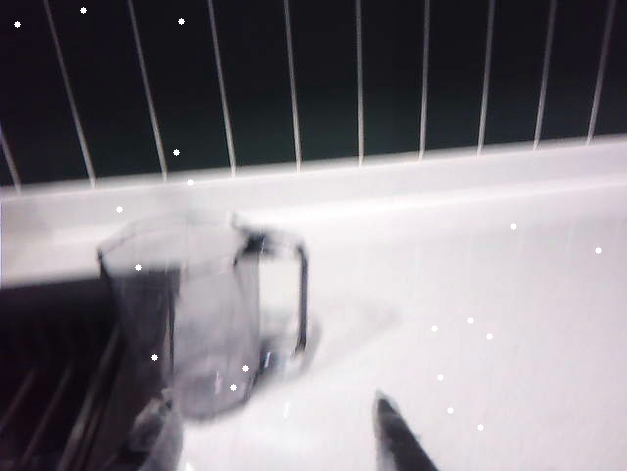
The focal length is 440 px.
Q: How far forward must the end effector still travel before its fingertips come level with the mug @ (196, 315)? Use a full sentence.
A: Measured along the approach axis, the fingertips are short of the mug @ (196, 315) by 11.2 cm.
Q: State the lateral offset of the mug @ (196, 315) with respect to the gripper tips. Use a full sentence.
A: For the fingers to line up with the mug @ (196, 315), the hand should shift 5.7 cm to the left.
